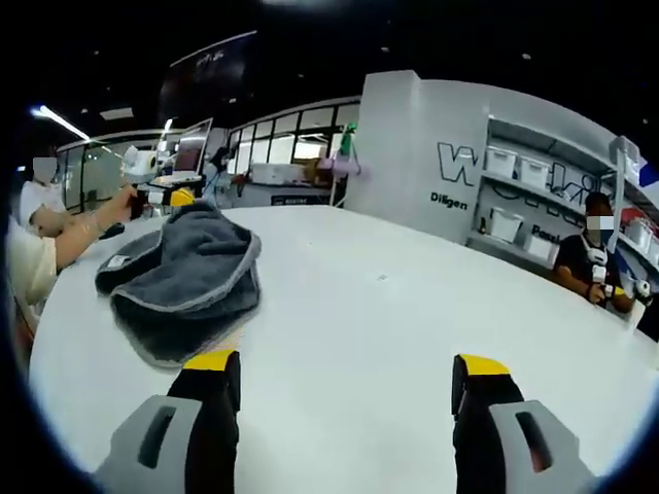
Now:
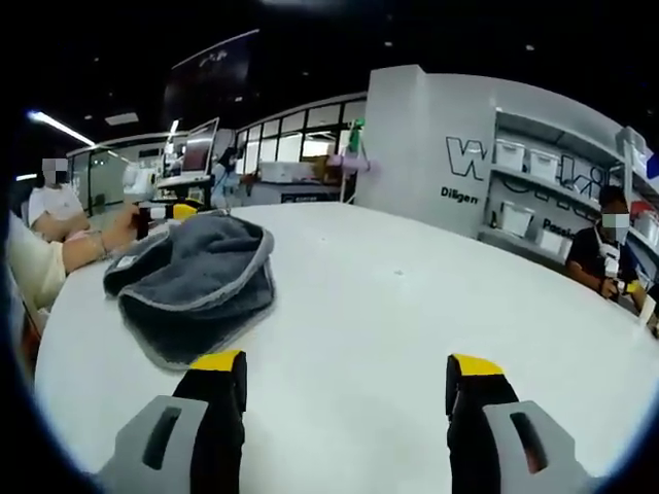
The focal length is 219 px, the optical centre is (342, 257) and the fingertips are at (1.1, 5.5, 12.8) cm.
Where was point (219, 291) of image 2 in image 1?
[208, 294]
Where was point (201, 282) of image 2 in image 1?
[190, 283]
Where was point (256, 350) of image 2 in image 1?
[245, 350]
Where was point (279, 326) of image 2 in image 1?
[267, 327]
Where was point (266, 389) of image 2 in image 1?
[258, 389]
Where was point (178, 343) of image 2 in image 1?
[168, 341]
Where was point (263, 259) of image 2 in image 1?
[250, 263]
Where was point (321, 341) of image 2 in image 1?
[306, 342]
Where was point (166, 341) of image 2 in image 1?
[156, 339]
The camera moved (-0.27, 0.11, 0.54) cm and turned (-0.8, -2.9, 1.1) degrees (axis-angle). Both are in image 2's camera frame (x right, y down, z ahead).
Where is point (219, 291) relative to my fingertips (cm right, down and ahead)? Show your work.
Match in image 1: (208, 294)
Lens distortion: too large to triangulate
Depth ≈ 14.5 cm
Right of the camera ≈ -9.3 cm
Down from the camera ≈ 2.6 cm
From the fingertips = (right, down, depth) − fingertips = (-9.3, 2.6, 14.5) − (1.1, 5.5, 12.8) = (-10.4, -2.9, 1.7) cm
If I closed now, would that point be between the fingertips? no
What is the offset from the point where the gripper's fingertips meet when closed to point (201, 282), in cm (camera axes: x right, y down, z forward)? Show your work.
Match in image 1: (190, 283)
Lens distortion: too large to triangulate
Depth ≈ 18.5 cm
Right of the camera ≈ -14.1 cm
Down from the camera ≈ 2.5 cm
From the fingertips = (right, down, depth) − fingertips = (-14.1, 2.5, 18.5) − (1.1, 5.5, 12.8) = (-15.2, -3.0, 5.7) cm
If I closed now, would that point be between the fingertips? no
